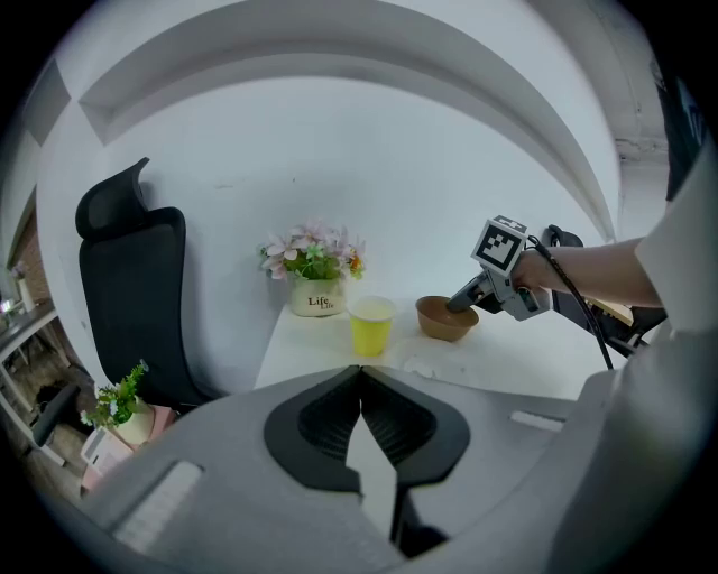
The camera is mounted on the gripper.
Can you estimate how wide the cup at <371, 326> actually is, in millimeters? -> Somewhere near 56 mm.
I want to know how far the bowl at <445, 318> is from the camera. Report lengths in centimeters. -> It's about 31.8 cm away.
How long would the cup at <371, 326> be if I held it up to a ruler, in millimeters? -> It comes to about 94 mm.
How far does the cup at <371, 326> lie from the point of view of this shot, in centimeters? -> Looks like 22.2 cm.
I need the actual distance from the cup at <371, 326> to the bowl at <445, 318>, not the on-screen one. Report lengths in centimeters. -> Roughly 18.6 cm.
